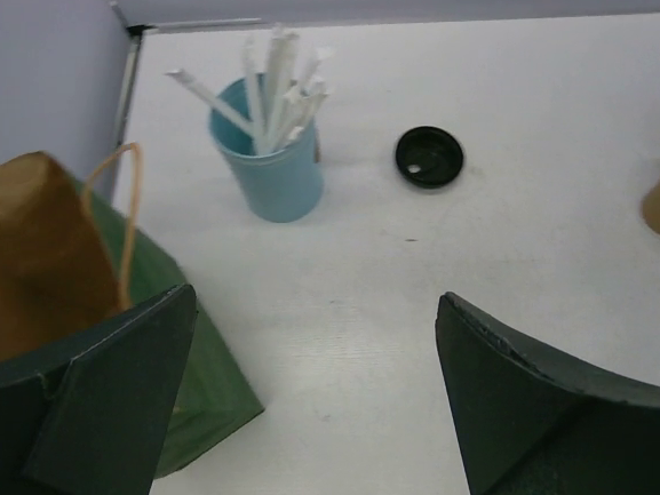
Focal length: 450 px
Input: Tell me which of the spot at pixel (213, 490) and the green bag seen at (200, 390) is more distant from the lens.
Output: The spot at pixel (213, 490).
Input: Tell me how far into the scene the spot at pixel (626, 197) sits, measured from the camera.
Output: About 22.0 inches.
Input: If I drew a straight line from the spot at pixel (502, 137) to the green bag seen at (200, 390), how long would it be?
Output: About 19.4 inches.
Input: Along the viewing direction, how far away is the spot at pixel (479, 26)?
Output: About 26.2 inches.
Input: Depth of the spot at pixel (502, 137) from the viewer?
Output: About 23.5 inches.
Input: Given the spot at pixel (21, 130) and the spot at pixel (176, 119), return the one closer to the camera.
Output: The spot at pixel (21, 130).
